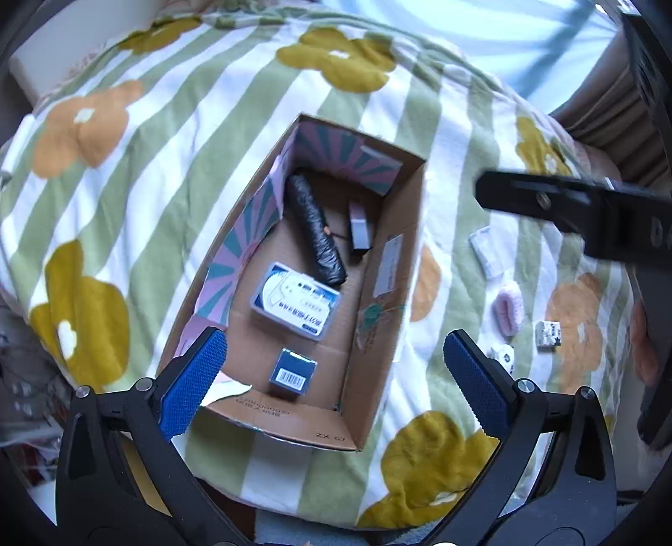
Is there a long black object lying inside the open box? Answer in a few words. Yes, there is.
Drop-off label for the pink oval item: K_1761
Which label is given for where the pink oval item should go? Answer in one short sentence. The pink oval item should go to K_1761.
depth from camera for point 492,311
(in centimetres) Approx. 32.0 centimetres
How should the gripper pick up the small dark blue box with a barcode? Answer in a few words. Grip opposite sides gently.
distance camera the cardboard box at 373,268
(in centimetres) Approx. 30.1 centimetres
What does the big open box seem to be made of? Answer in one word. Cardboard
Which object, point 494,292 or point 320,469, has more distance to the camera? Point 494,292
